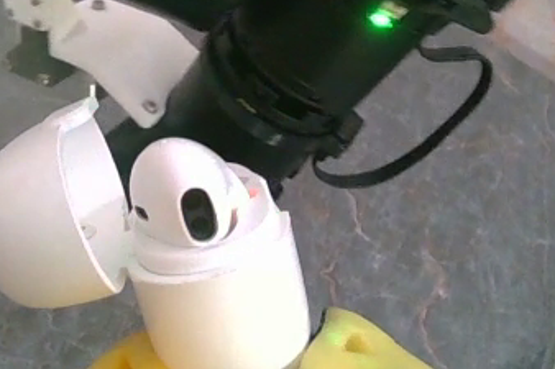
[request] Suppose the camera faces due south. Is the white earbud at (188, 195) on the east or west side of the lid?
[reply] west
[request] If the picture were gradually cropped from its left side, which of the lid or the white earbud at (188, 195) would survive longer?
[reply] the white earbud
